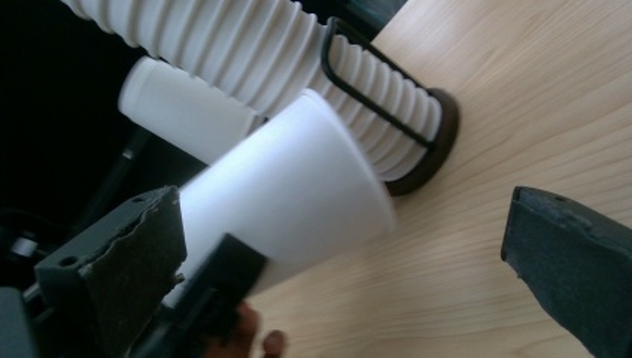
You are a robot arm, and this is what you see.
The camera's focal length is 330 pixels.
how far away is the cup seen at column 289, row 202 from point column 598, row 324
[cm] 10.1 cm
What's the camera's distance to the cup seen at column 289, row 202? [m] 0.137 m
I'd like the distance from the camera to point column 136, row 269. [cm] 6.7 cm
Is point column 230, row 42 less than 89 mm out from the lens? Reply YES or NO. NO
